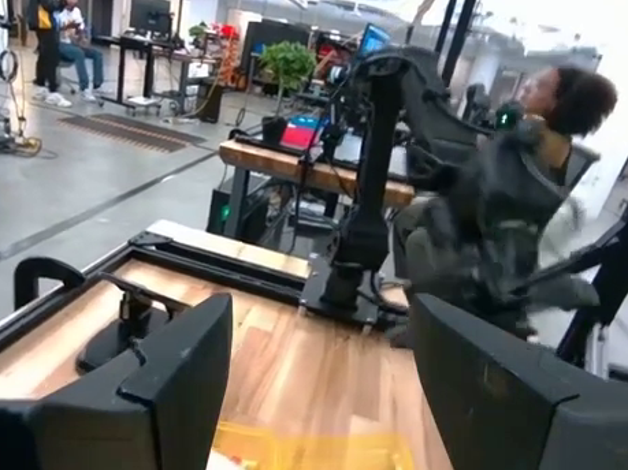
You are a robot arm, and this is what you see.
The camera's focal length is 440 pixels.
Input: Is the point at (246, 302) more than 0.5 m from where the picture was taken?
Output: Yes.
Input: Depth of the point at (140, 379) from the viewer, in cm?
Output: 6.3 cm.
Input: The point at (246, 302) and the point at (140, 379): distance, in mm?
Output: 655 mm.
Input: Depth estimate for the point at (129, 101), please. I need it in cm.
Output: 527.9 cm.
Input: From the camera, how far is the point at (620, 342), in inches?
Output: 107.9 in.
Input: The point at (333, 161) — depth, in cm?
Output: 176.5 cm.
